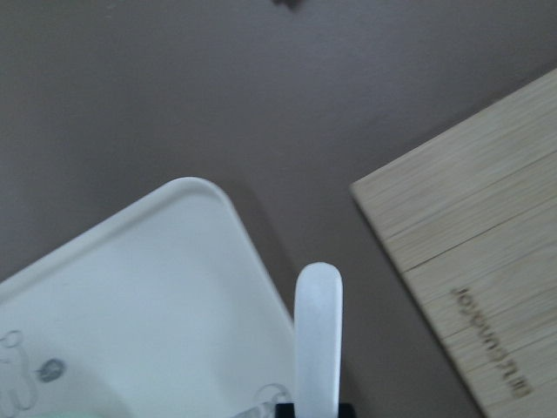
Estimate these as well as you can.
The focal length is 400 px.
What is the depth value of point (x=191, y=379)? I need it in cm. 29.1 centimetres
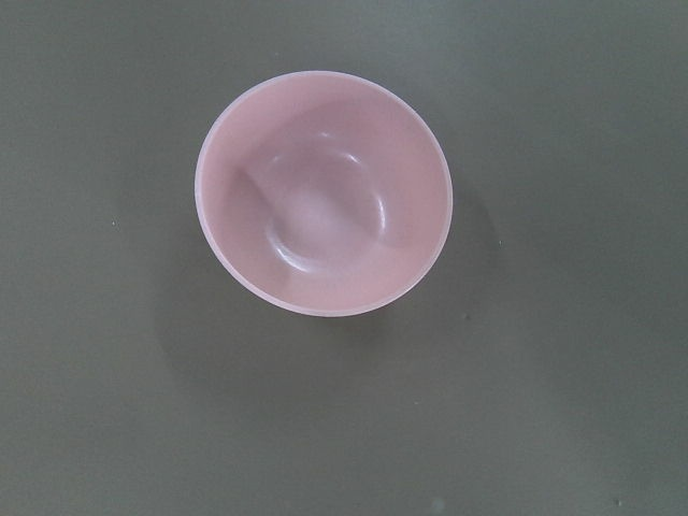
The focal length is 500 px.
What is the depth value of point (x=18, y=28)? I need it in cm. 30.3 centimetres
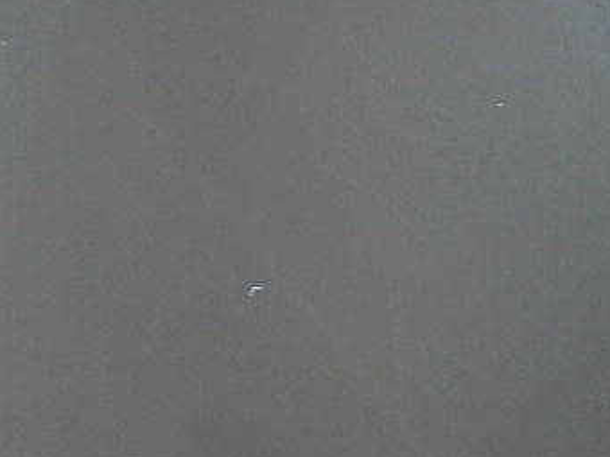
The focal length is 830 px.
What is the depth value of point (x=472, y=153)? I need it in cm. 41.3 centimetres
